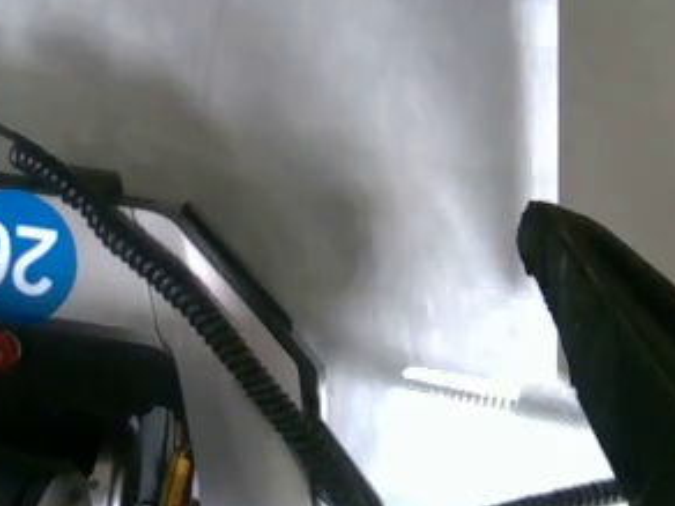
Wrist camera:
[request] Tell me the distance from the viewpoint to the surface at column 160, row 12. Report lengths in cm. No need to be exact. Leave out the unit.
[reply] 71
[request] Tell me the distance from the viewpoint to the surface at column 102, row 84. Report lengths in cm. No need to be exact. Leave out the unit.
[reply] 72
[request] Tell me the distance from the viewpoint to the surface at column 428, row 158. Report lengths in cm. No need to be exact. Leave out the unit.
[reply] 74
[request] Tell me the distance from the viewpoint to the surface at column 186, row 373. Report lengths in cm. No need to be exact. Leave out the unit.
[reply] 52
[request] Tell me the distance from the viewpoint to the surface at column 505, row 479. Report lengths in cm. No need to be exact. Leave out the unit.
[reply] 80
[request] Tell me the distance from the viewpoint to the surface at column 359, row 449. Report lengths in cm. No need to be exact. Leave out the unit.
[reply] 79
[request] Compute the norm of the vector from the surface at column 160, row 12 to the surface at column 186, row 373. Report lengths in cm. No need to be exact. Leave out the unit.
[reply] 38
